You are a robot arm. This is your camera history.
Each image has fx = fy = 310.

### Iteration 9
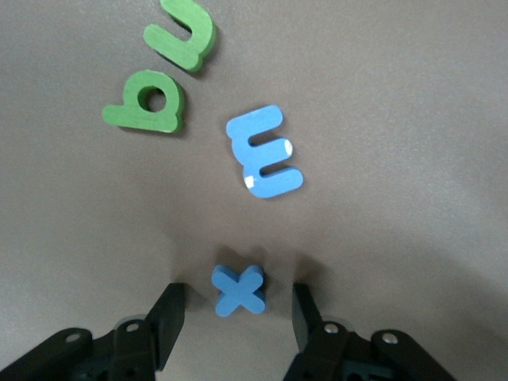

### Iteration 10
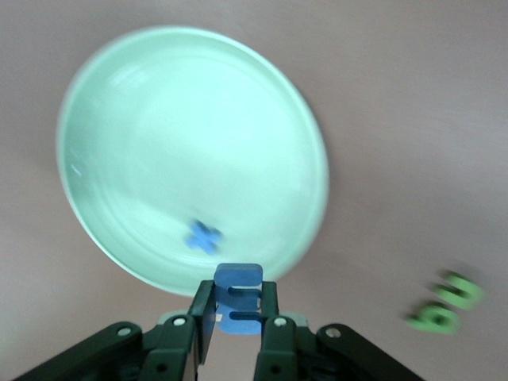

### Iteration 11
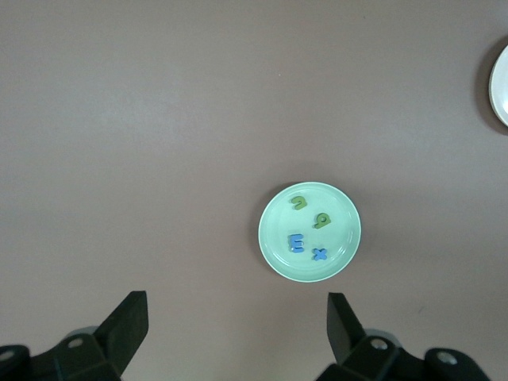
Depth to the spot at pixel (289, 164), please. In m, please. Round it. 0.60
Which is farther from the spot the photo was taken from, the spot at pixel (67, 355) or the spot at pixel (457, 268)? spot at pixel (457, 268)
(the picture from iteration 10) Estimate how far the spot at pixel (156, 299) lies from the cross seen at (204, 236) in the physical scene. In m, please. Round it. 0.10
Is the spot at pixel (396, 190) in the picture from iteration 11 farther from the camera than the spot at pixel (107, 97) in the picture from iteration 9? yes
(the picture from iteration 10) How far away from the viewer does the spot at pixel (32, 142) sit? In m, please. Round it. 0.26
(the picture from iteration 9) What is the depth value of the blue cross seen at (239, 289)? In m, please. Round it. 0.14
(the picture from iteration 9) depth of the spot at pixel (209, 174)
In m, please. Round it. 0.14
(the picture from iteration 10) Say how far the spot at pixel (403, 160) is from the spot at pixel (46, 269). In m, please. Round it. 0.34
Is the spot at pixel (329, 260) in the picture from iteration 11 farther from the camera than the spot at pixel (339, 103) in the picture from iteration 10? yes
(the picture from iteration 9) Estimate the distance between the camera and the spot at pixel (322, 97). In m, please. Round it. 0.13
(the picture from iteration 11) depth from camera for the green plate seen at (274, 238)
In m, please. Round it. 0.61
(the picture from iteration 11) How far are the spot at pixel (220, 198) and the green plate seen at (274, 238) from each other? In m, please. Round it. 0.13
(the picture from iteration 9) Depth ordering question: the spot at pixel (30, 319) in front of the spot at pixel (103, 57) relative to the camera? no
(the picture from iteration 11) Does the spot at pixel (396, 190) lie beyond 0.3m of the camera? yes
